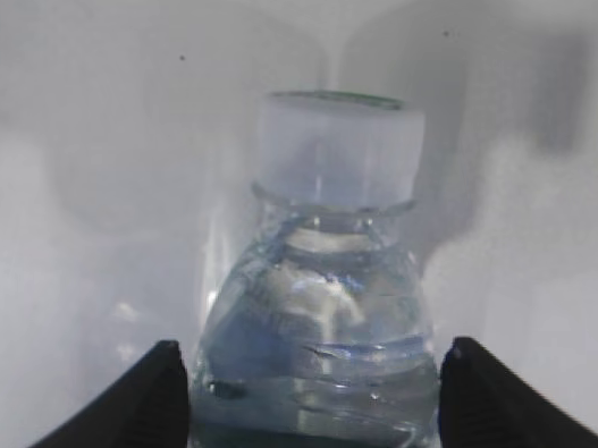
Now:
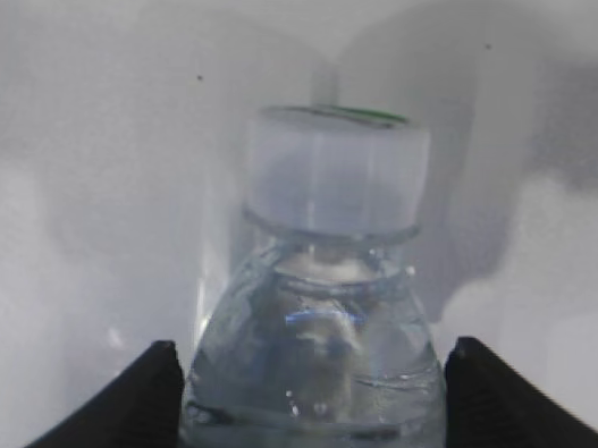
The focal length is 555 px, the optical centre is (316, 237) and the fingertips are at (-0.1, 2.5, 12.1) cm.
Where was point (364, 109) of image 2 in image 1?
[362, 94]
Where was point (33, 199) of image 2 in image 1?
[34, 176]
